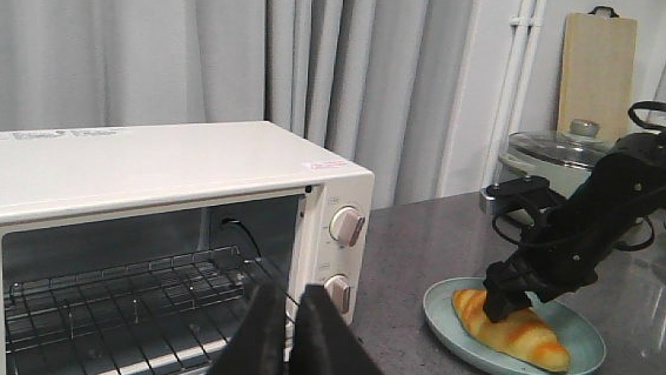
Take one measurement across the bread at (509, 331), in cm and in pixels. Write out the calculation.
Physical size ≈ 5.0 cm
Opposite edges: (501, 352), (519, 310)
Apparent size = √((519 − 501)² + (352 − 310)²) = 46 px
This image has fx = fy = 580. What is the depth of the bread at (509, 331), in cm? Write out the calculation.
Distance = focal length × physical size ÷ apparent size = 580 × 5.0 ÷ 46 = 63.0 cm
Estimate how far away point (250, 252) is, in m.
0.65
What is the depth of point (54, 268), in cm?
59.1
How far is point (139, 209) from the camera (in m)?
0.44
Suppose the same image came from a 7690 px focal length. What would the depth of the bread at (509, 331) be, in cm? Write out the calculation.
Distance = focal length × physical size ÷ apparent size = 7690 × 5.0 ÷ 46 = 835.9 cm
